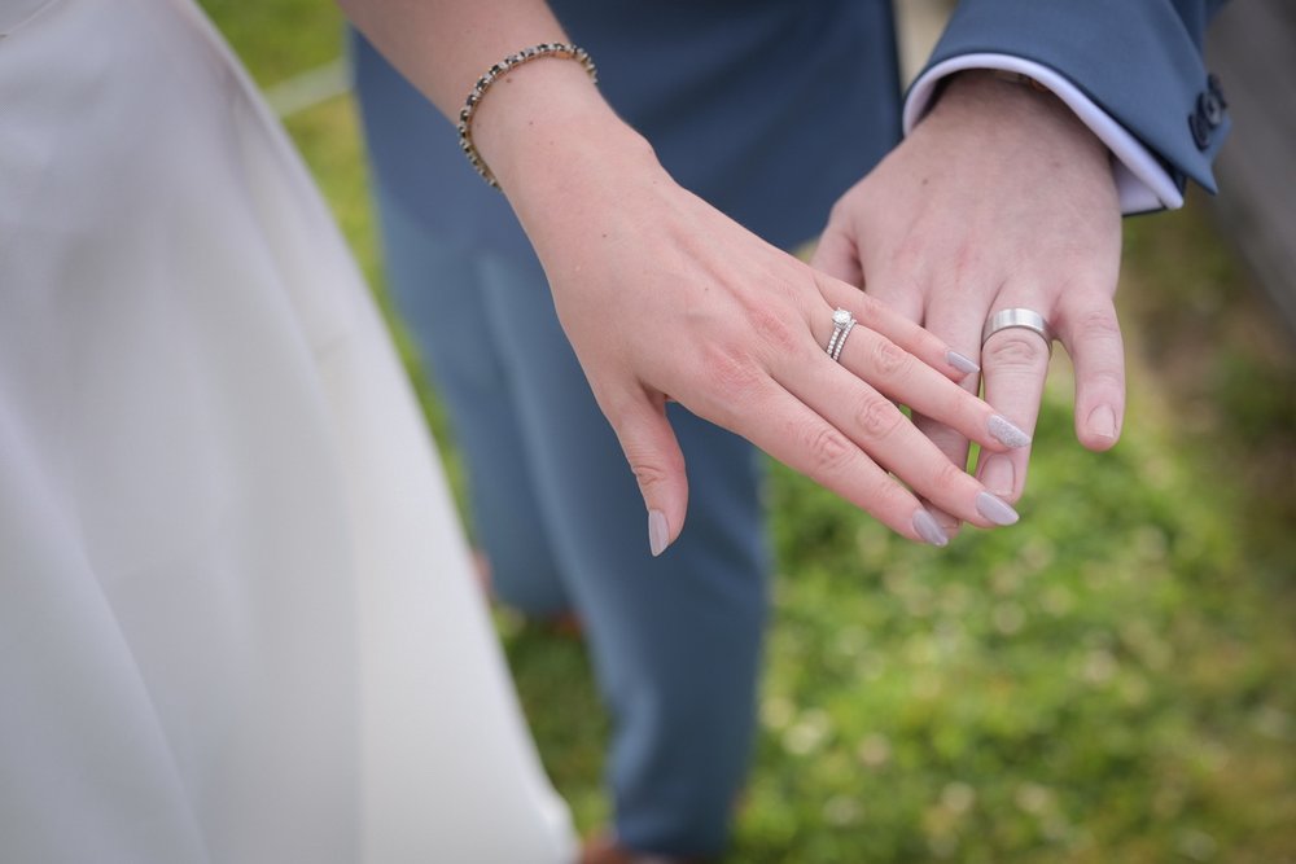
Q: If I drew a straight line from the white dress shirt cuff at (1117,139) to the beaded bracelet at (499,74), how long would it be?
A: 17.9 centimetres
Q: What is the longest dimension of the white dress shirt cuff?
A: 8.0 centimetres
Q: Estimate the camera's range to the white dress shirt cuff.
A: 52.1 centimetres
